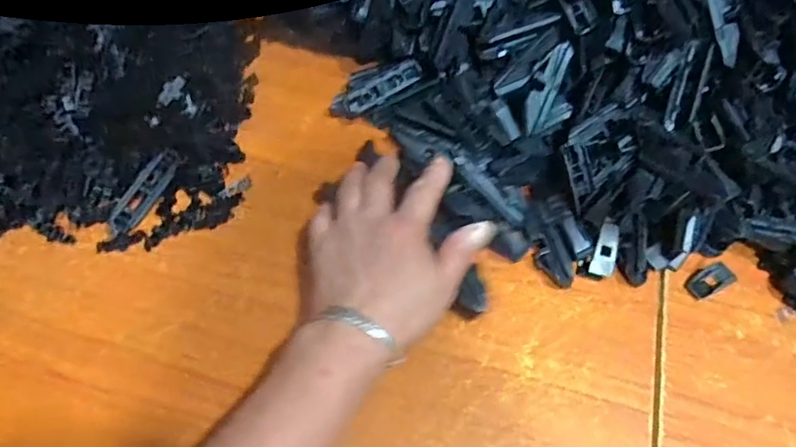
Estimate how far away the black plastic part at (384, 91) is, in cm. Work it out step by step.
Opposite edges: (330, 111), (438, 77)
Real span ≈ 9.9 cm
Span in the image = sqrt((438 - 330)^2 + (111 - 77)^2) = 113 px
Focal length ≈ 570 px
Distance = focal length * real span / span in the image = 570 * 9.9 / 113 = 49.9 cm
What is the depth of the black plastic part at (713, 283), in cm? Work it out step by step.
Opposite edges: (687, 292), (729, 268)
Real span ≈ 3.6 cm
Span in the image = sqrt((729 - 687)^2 + (292 - 268)^2) = 48 px
Distance = focal length * real span / span in the image = 570 * 3.6 / 48 = 42.8 cm
